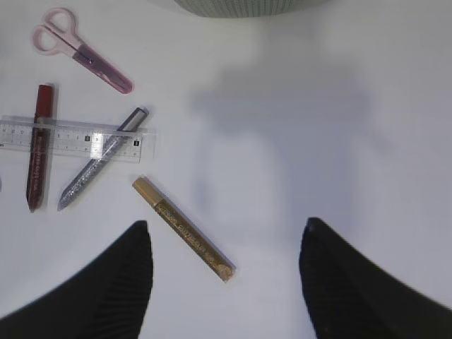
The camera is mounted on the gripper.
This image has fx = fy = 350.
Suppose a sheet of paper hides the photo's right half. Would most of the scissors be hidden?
No.

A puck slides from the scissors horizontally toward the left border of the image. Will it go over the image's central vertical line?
No.

